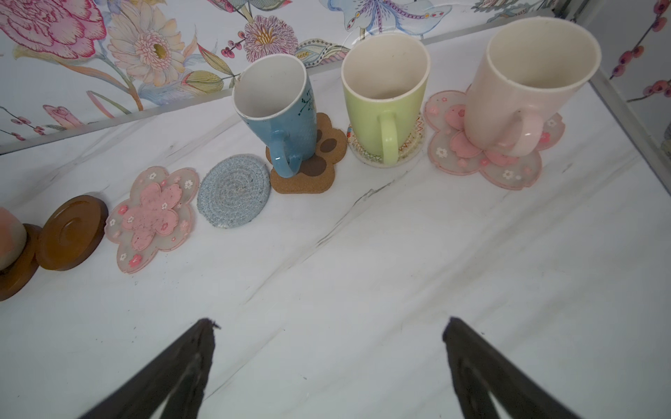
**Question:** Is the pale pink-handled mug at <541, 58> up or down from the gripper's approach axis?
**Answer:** Up

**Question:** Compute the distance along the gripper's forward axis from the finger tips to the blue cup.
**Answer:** Around 238 mm

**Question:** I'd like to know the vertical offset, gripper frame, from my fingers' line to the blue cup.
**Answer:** Up by 58 mm

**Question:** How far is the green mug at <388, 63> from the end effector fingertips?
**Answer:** Around 254 mm

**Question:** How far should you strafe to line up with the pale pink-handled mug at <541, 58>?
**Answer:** Right by 212 mm

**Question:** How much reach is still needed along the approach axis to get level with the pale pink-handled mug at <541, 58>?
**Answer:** Around 196 mm

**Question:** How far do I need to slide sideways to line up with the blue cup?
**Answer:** Left by 60 mm

